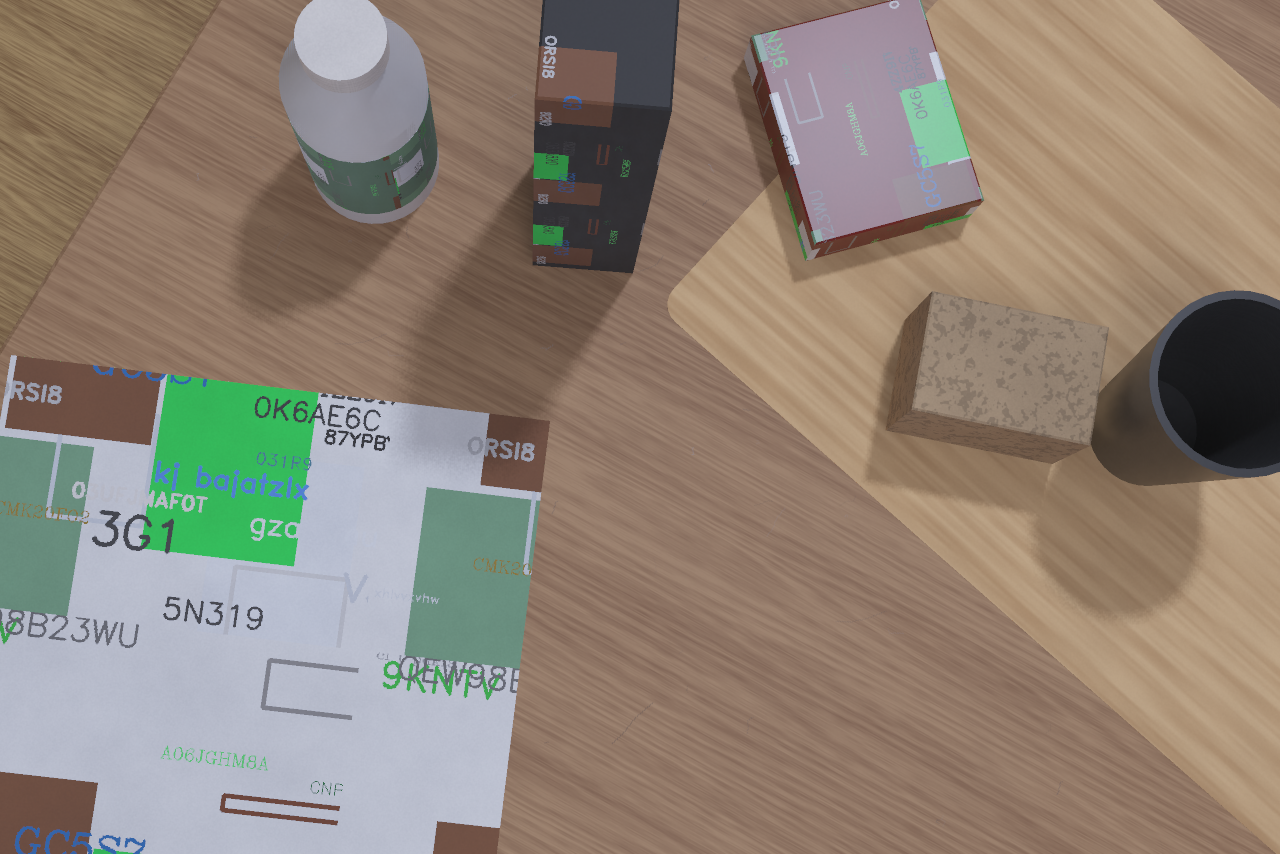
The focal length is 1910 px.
Question: How wide does the hand have to open to take the box @ x=997, y=378, in m?
Answer: about 0.078 m

